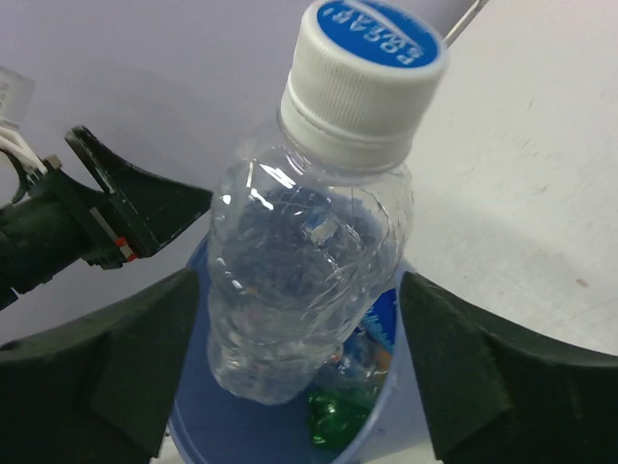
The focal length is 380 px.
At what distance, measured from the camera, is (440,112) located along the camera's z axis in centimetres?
60.7

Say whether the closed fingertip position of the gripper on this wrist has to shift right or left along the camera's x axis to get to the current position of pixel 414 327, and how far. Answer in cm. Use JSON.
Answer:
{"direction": "right", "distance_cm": 4.0}

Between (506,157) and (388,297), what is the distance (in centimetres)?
29.5

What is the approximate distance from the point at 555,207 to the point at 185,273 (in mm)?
473

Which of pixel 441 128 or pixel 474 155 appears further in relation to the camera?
pixel 441 128

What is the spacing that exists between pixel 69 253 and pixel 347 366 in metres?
0.301

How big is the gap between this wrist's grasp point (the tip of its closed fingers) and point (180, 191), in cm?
19.9

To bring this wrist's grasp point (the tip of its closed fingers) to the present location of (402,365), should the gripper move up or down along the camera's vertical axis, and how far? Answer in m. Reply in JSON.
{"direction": "down", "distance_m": 0.066}

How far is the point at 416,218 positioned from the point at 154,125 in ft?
1.317

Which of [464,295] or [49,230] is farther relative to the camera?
[464,295]

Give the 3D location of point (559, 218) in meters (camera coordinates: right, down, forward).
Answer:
(0.301, -0.014, 0.449)

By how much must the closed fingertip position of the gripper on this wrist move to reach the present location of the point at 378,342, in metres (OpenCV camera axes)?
(0.079, 0.101, 0.256)

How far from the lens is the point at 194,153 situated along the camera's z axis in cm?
58.5

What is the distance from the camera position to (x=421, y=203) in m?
0.568

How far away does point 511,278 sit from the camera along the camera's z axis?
1.499ft

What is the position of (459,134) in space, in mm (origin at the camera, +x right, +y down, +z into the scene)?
(230, -145, 572)

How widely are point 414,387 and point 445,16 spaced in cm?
69.2

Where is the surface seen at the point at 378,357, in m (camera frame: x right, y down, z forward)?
(0.079, 0.140, 0.422)

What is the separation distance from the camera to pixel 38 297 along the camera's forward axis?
574mm

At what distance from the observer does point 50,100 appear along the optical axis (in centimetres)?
45.1

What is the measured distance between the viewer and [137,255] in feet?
0.943

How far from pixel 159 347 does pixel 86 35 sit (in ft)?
1.547

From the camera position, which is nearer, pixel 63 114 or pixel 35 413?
pixel 35 413

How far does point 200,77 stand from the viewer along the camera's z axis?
532mm

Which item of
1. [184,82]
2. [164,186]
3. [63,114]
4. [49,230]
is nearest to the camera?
[49,230]

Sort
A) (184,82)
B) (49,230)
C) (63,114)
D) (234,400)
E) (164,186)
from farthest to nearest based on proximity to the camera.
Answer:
(184,82) > (63,114) > (234,400) > (164,186) > (49,230)

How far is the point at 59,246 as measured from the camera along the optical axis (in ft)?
0.856
